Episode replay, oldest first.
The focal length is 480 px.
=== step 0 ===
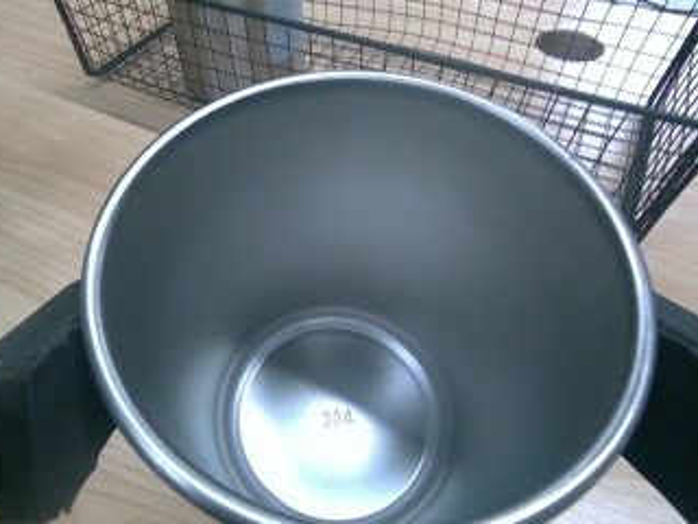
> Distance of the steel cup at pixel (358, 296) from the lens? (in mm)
~116 mm
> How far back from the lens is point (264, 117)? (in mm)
~87 mm
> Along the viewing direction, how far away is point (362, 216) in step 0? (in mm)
~102 mm
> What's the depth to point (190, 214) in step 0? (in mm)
~86 mm
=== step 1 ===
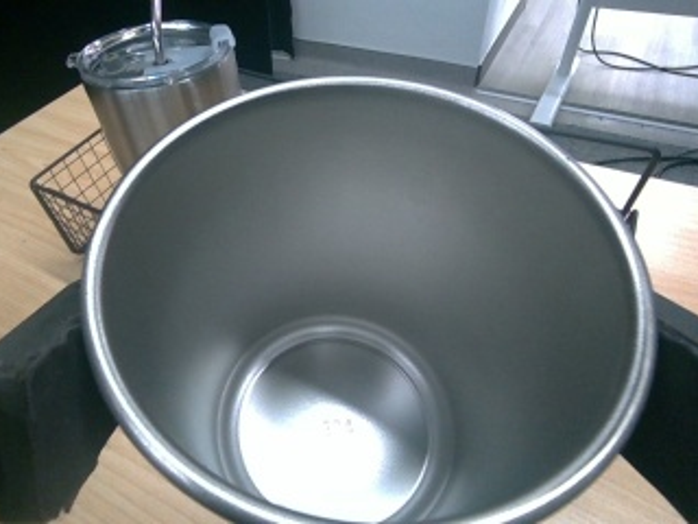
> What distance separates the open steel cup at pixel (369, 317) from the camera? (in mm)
~117 mm
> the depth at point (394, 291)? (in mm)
~111 mm
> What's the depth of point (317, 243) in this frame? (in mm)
~107 mm
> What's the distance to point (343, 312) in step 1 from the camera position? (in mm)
~118 mm
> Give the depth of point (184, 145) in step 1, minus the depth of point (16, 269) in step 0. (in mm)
-152 mm
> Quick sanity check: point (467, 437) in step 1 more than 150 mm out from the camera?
nope
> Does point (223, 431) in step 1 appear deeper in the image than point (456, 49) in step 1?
nope
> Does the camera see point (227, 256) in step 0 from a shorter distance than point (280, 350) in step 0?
yep
